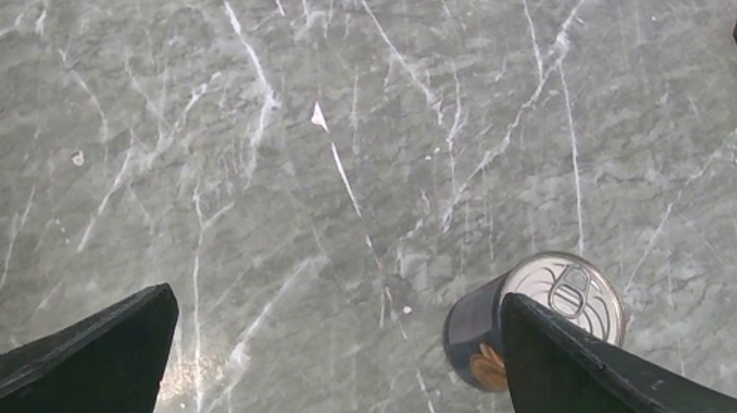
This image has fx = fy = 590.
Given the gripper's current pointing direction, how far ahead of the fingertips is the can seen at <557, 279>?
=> 0.110 m from the fingertips.
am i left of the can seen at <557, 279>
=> Yep
